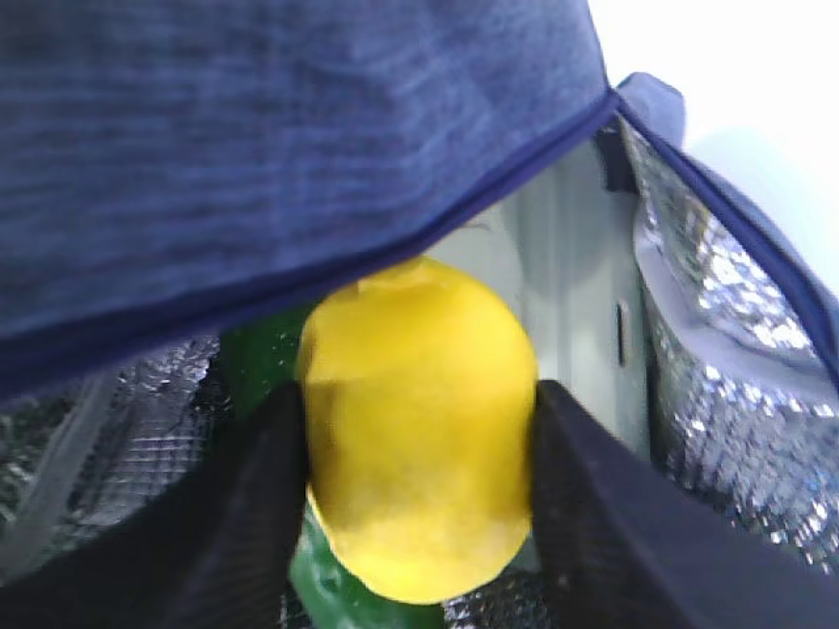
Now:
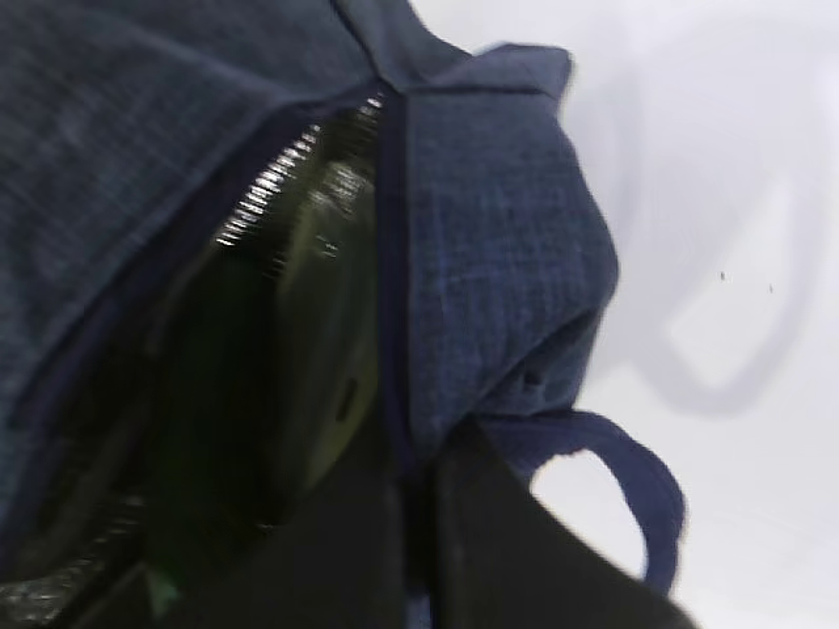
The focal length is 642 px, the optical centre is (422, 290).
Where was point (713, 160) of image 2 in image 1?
out of view
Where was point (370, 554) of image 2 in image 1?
on the gripper
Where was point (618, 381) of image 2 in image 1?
out of view
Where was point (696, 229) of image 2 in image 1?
out of view
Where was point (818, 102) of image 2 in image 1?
out of view
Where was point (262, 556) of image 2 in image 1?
on the gripper
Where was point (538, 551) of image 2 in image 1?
on the gripper
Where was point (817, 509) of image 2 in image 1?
out of view
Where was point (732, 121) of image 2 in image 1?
out of view
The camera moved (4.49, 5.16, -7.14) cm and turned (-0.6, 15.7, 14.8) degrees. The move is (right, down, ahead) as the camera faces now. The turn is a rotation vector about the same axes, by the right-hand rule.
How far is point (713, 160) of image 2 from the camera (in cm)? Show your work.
In image 1: out of view, so can't triangulate
Estimated depth ~ 32.6 cm
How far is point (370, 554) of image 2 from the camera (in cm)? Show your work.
In image 1: it moves with the camera, so can't triangulate
Estimated depth ~ 6.7 cm
